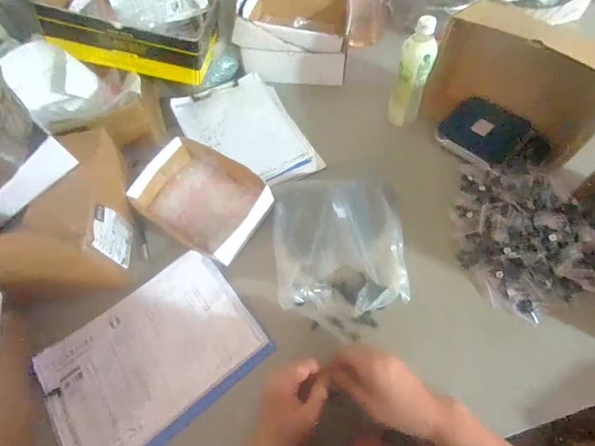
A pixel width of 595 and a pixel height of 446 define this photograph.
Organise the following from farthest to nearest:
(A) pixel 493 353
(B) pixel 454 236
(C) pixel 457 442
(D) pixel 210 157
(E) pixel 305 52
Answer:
(E) pixel 305 52
(D) pixel 210 157
(B) pixel 454 236
(A) pixel 493 353
(C) pixel 457 442

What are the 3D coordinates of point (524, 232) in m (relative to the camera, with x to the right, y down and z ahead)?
(0.374, 0.016, 0.542)

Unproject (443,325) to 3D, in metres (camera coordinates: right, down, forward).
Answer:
(0.229, 0.162, 0.518)

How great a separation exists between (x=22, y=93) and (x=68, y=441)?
0.616 m

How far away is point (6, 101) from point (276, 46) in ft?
1.736

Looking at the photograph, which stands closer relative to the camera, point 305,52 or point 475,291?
point 475,291

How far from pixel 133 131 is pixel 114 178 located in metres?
0.119

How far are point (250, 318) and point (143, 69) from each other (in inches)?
22.09

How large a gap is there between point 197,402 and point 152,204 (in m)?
0.361

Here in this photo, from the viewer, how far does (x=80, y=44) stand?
25.83 inches

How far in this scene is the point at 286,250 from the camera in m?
0.541

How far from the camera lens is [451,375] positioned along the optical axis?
0.480m

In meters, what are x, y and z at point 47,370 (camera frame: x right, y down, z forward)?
(-0.375, 0.221, 0.494)

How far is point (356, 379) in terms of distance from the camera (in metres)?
0.410

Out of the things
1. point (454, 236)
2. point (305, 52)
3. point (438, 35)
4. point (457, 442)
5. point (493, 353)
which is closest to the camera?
point (457, 442)

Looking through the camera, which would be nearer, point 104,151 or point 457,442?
point 457,442

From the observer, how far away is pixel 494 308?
1.699 ft

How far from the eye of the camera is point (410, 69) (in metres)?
0.620

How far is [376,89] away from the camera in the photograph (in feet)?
2.553

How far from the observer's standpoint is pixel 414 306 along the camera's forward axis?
1.745 ft

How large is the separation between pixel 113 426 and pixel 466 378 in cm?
50.8

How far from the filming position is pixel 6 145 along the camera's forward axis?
1.491 ft

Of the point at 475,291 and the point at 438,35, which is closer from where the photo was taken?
the point at 475,291
